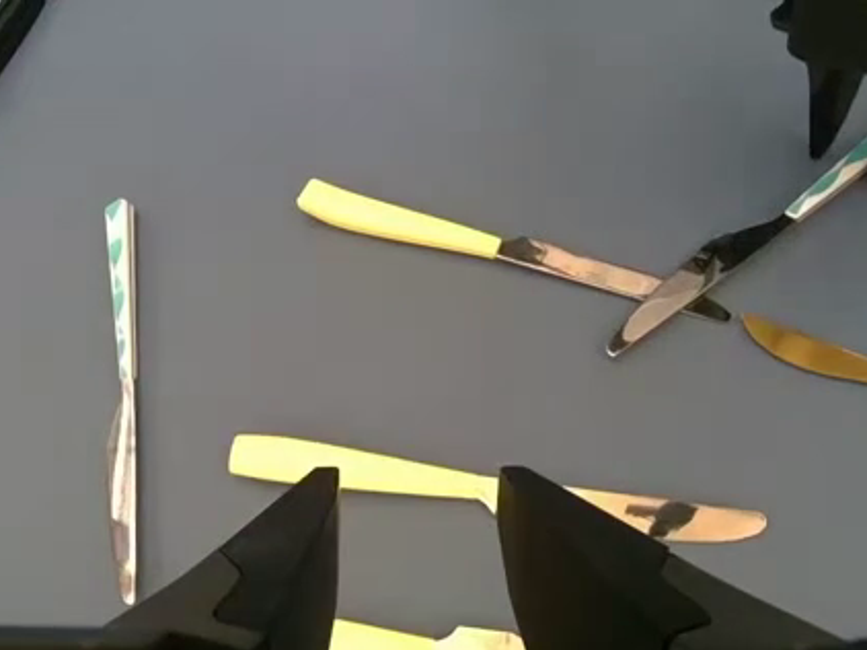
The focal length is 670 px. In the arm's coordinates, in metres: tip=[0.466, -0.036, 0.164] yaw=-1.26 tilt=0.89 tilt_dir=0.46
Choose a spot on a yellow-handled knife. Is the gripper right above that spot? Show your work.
Yellow-handled knife: pixel (274, 459)
Where the gripper would land: (462, 645)
Error right in the picture ≈ -0.074 m
Error up in the picture ≈ 0.076 m
Picture right, in the arm's axes = (cos(yaw), sin(yaw)) = (cos(-1.26), sin(-1.26)) = (0.306, -0.952)
Picture up, in the arm's axes = (-sin(yaw), cos(yaw)) = (0.952, 0.306)
Move = error right × picture right + error up × picture up = -0.074 × (0.306, -0.952) + 0.076 × (0.952, 0.306) = (0.050, 0.094) m
New position = tip + move = (0.466, -0.036) + (0.050, 0.094) = (0.516, 0.058) m
Length of the move = √(0.050² + 0.094²) = 0.106 m
Lined up (within 0.02 m)? 0.106 ≥ 0.02, so no
